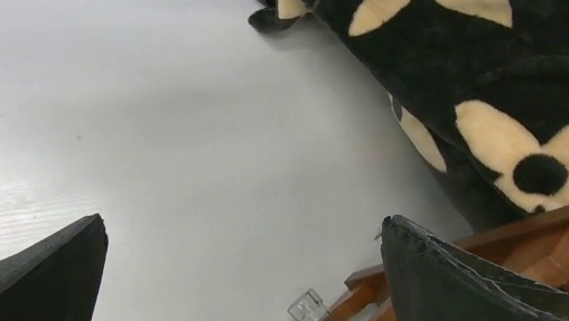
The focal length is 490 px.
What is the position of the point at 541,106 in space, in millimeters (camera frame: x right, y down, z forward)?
(175, -37, 345)

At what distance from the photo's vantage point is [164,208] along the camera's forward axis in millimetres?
452

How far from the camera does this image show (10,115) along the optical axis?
1.436ft

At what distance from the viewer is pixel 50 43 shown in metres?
0.475

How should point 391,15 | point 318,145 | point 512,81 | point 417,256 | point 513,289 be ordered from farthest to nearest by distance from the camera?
point 318,145, point 391,15, point 512,81, point 417,256, point 513,289

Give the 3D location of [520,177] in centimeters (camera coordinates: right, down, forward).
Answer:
(15.7, 1.1, 33.5)

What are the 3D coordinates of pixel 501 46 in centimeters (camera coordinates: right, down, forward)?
(16.0, -8.5, 37.3)

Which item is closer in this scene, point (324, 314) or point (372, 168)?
point (324, 314)

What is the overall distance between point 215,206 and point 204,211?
1.3 centimetres

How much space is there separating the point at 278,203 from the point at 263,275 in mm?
75

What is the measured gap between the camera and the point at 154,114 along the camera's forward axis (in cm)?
48.3

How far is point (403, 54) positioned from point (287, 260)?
0.218 m

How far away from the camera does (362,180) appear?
1.740 feet

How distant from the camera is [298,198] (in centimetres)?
49.9

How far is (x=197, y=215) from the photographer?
46.1 centimetres

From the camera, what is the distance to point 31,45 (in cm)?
46.8

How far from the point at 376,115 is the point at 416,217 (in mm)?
123

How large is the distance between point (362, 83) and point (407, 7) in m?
0.165

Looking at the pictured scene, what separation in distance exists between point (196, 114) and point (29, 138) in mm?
162

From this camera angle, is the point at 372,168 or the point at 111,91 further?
the point at 372,168

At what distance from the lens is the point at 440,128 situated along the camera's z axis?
0.390 metres

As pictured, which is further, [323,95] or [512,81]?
[323,95]

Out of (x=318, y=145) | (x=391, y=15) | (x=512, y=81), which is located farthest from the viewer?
(x=318, y=145)
